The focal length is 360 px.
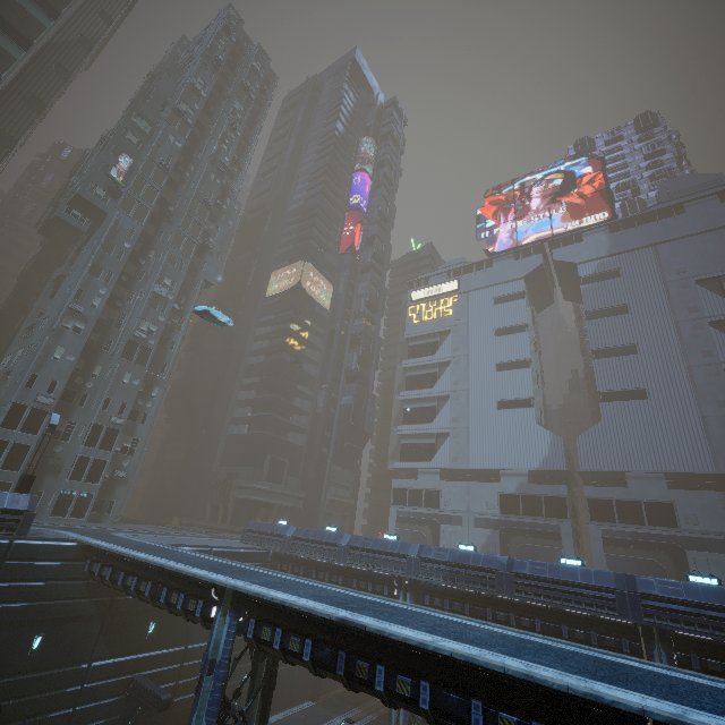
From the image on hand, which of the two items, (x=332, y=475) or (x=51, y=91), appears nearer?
(x=51, y=91)

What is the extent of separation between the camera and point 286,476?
53.5 meters

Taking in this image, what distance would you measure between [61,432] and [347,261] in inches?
2134

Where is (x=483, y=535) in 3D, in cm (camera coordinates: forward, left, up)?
(4634, -1542, -2209)

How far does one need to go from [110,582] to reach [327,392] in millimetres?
43436

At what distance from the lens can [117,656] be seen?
71.5ft

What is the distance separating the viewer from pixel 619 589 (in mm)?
18797

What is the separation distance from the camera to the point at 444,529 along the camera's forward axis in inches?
1935

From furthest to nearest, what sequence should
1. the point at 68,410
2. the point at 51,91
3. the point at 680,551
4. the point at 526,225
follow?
the point at 526,225 → the point at 51,91 → the point at 680,551 → the point at 68,410

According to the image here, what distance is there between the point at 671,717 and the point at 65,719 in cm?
2772

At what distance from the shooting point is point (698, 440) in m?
38.8

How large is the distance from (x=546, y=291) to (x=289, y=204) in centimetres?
5392

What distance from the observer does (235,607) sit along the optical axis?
13766 millimetres

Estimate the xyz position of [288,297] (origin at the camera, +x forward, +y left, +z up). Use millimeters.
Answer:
(64312, 13164, 11556)

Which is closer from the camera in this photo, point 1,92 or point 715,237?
point 1,92

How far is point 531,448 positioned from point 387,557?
29.8 m

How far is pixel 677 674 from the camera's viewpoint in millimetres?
9453

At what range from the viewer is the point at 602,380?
46.2 m

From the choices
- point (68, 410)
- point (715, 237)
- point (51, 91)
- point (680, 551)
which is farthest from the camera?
point (715, 237)

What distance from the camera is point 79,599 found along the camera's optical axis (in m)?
20.4

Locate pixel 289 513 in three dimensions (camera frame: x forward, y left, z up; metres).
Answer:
(52.72, 10.63, -21.99)

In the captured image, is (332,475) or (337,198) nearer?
(332,475)

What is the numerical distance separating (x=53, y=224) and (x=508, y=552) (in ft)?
217
